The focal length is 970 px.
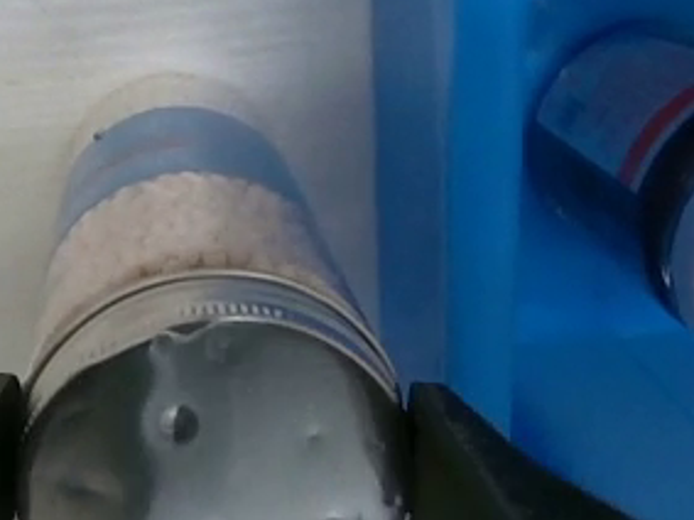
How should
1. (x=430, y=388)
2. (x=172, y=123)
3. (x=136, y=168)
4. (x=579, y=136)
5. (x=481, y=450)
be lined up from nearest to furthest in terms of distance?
(x=481, y=450), (x=430, y=388), (x=136, y=168), (x=172, y=123), (x=579, y=136)

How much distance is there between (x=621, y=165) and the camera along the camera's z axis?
0.23 m

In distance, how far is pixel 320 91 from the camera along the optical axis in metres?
0.27

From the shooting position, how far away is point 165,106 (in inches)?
9.17

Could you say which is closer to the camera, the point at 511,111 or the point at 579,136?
the point at 511,111

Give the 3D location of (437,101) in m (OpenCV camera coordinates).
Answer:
(0.015, -0.026, 0.162)

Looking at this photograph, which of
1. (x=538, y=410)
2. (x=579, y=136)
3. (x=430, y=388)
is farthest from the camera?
(x=538, y=410)

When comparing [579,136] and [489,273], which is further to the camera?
[579,136]

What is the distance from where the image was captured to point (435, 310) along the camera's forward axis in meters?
0.18

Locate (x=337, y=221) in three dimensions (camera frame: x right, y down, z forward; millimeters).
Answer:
(-3, -11, 281)

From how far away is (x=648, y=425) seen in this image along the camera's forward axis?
271 millimetres

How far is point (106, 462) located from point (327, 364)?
0.107 ft

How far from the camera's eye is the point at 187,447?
128 mm

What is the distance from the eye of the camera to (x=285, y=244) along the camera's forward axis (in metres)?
0.15

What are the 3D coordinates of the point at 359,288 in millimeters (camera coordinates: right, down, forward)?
(3, 9, 290)

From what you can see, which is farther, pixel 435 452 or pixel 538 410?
pixel 538 410

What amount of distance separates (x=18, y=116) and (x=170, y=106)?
4.8cm

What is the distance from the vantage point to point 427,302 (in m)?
0.20

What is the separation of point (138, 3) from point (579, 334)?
0.554 feet

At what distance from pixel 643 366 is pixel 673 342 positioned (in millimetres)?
19

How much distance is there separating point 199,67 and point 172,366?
148 millimetres

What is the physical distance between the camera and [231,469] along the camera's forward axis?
130 millimetres
